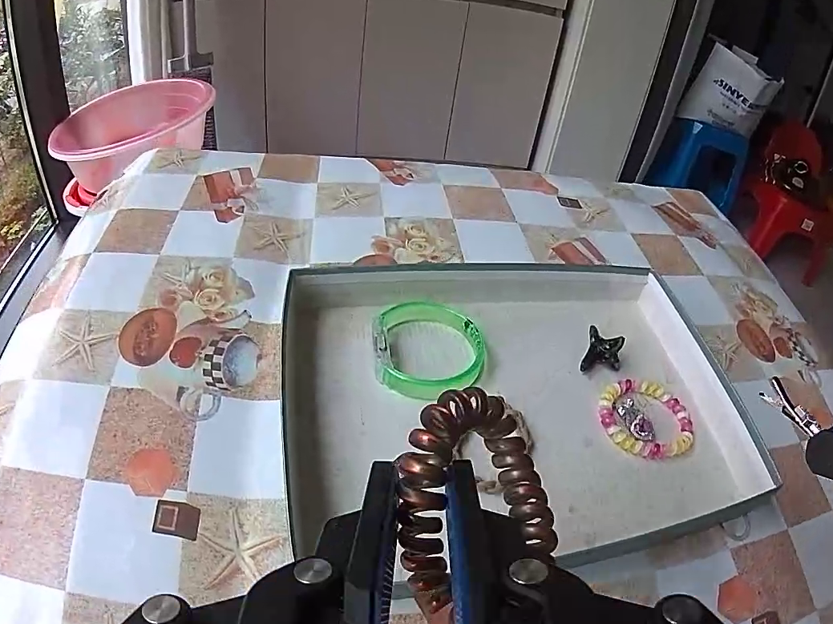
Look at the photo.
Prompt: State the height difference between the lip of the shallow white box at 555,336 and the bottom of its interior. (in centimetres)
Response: about 2.7 cm

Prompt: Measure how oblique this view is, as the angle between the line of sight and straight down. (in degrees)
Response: about 46°

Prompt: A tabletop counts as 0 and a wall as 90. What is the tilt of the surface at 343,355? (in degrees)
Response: about 1°

